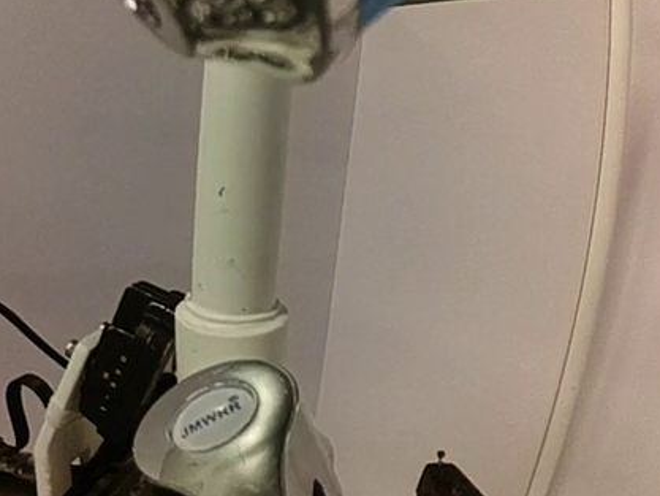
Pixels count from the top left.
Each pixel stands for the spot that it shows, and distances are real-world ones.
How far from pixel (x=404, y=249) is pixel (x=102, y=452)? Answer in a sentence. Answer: My estimate is 0.699 metres.
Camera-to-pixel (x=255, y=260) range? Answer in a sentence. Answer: It's about 0.143 metres away.
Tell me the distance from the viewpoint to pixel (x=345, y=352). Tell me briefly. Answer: About 0.951 metres.
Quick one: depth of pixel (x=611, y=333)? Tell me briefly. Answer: Roughly 0.589 metres.
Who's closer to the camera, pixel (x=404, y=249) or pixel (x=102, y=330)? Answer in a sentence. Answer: Pixel (x=102, y=330) is nearer.
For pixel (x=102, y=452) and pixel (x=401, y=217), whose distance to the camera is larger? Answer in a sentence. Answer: Pixel (x=401, y=217) is the more distant one.
